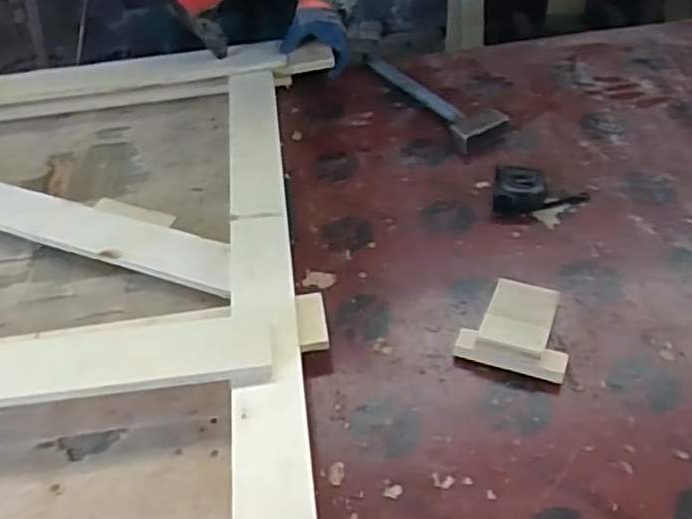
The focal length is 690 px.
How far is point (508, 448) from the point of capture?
658 millimetres

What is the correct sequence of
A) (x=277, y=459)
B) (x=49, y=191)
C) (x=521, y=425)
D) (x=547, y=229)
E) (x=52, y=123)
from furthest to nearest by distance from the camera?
(x=52, y=123), (x=49, y=191), (x=547, y=229), (x=521, y=425), (x=277, y=459)

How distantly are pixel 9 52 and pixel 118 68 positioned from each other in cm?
112.6

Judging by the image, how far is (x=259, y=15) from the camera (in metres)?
1.25

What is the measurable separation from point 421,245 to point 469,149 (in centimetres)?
19.9

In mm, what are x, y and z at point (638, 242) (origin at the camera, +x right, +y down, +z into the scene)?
(357, -21, 843)

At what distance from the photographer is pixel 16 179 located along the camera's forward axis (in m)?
1.02

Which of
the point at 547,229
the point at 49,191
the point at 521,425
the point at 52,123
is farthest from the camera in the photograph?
the point at 52,123

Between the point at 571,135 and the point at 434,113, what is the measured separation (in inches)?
7.96

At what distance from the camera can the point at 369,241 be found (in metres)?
0.87

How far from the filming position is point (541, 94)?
105.7 centimetres

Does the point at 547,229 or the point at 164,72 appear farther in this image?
the point at 164,72

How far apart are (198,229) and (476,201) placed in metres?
0.37

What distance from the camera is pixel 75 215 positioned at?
92.6 centimetres

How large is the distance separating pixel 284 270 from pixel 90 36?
5.761ft

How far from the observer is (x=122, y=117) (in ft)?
3.60

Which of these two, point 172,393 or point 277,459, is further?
point 172,393

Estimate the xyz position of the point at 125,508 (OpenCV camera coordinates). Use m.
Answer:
(-0.206, 0.232, 0.643)

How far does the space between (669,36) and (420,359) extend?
0.78m

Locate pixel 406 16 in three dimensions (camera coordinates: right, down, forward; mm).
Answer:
(198, -792, 2248)

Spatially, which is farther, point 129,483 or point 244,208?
point 244,208

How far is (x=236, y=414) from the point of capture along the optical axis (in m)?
0.66

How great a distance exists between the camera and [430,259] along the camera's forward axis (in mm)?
841
